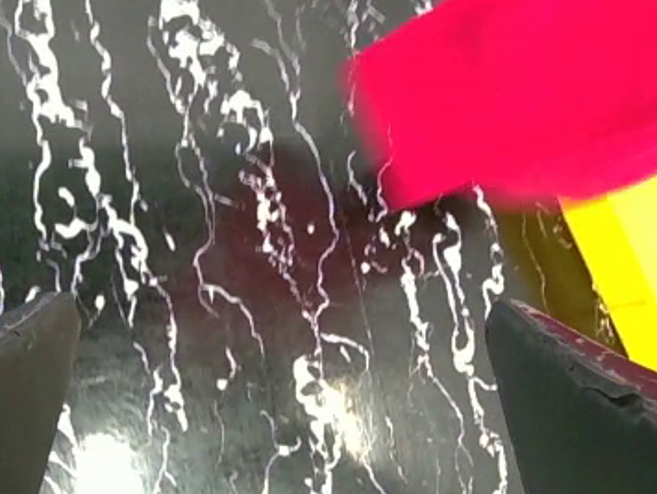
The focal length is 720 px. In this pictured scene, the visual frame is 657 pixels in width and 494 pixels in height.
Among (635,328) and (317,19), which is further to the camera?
(635,328)

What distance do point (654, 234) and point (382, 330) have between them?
0.314m

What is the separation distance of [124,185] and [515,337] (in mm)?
356

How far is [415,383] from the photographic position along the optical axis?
0.514m

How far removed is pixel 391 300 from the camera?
523 mm

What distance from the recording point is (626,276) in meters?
0.602

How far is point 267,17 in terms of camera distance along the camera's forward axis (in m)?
0.536

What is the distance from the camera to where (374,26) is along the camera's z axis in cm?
58.3

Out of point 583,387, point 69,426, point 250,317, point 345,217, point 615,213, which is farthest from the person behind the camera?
point 615,213

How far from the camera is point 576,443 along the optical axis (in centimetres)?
11.0

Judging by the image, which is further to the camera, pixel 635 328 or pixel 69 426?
pixel 635 328

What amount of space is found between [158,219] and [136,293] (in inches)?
1.99

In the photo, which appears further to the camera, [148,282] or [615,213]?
[615,213]

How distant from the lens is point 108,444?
407mm

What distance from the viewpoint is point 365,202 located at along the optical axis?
0.534 m

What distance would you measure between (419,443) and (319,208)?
17.6cm

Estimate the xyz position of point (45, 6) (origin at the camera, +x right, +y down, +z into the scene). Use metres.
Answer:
(-0.185, -0.157, 0.455)

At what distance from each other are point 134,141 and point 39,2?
11.0 centimetres

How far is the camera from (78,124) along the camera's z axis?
0.446 m

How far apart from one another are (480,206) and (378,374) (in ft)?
0.559

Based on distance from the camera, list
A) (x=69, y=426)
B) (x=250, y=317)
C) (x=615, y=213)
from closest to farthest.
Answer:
(x=69, y=426) → (x=250, y=317) → (x=615, y=213)

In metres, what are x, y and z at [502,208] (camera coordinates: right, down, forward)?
(0.141, -0.032, 0.597)

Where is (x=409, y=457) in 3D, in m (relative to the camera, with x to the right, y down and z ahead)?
(0.055, 0.143, 0.497)
